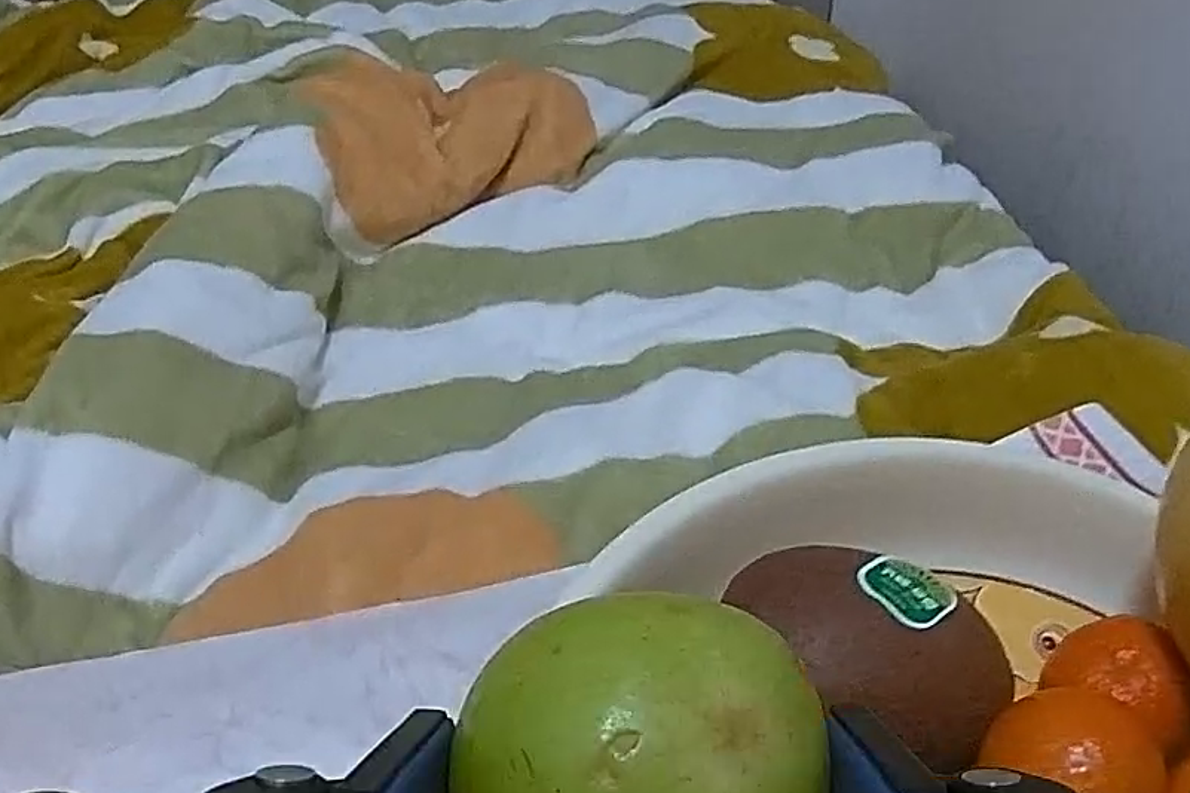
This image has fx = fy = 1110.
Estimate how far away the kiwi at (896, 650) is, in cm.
21.7
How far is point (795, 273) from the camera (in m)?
0.685
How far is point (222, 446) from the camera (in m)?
0.507
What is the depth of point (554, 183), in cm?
75.3
